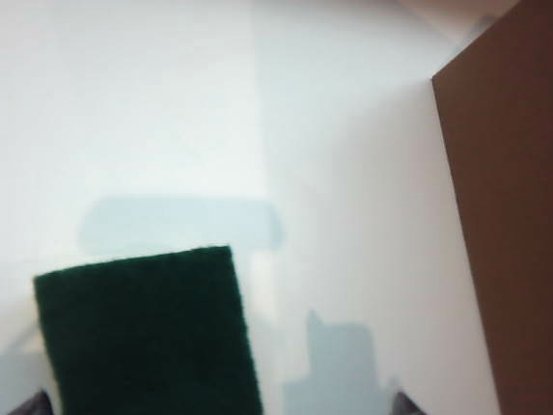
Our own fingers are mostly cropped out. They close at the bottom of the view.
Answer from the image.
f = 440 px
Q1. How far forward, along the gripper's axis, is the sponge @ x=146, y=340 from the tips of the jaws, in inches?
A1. 1.9

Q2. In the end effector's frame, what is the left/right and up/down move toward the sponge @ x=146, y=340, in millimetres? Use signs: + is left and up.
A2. (31, -25)

